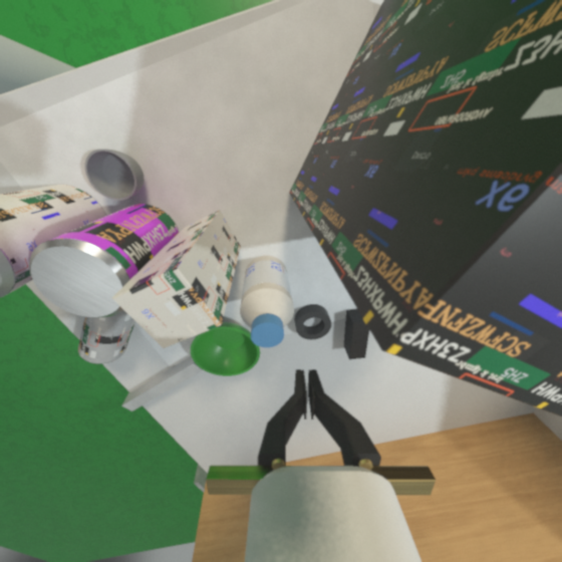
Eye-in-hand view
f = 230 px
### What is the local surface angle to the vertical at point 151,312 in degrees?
90

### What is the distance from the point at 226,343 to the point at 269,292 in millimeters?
177

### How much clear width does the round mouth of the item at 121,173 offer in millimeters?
41

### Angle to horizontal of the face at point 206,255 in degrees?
90

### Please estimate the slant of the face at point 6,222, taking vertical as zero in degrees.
0

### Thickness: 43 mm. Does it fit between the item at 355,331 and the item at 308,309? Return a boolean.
False

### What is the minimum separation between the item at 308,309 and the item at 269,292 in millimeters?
47

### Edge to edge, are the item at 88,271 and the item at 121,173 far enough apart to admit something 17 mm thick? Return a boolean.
False

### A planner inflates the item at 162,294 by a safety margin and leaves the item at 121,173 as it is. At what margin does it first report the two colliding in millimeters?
54

